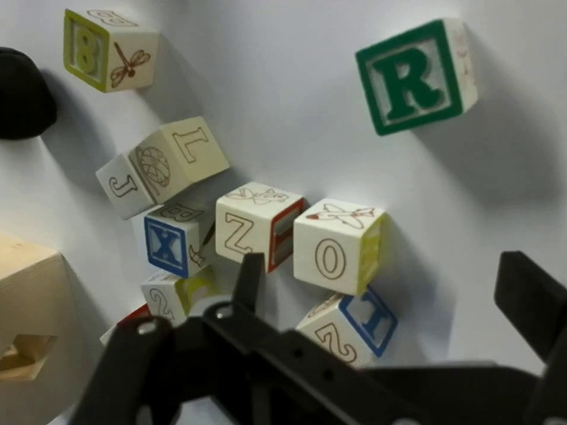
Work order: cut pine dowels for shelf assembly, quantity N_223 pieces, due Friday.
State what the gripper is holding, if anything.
Nothing that can be seen
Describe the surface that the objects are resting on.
The objects are resting on a plain, smooth, whitish surface.
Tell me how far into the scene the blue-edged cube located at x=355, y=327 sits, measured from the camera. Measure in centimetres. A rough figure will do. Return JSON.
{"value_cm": 19}
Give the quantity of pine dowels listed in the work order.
The work order lists N_223 pieces.
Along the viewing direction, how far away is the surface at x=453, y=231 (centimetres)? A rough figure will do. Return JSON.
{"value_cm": 18}
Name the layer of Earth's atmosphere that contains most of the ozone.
Most of the ozone is in the stratosphere.
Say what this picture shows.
A black gripper is over a pale surface scattered with wooden letter blocks, with a larger wooden object with a hole in it at the left edge.
